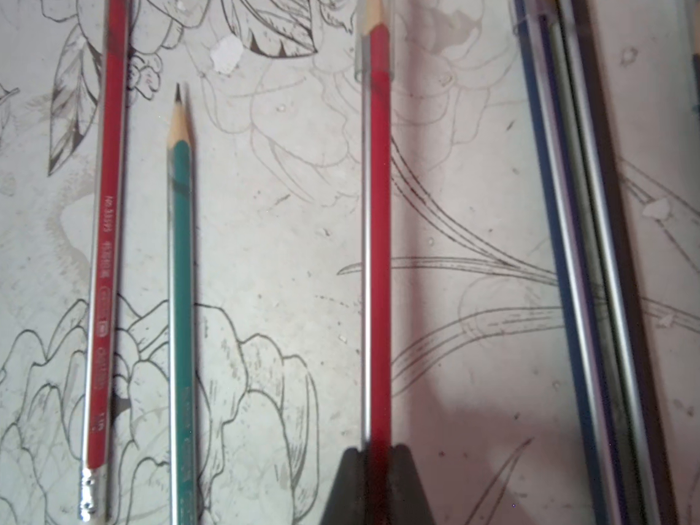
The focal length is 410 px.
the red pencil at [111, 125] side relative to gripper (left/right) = left
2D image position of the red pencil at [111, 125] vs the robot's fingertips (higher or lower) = higher
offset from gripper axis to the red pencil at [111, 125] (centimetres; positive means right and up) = [-8.8, 5.8]
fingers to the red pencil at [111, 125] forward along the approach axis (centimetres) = 7.5
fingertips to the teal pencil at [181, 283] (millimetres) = 76
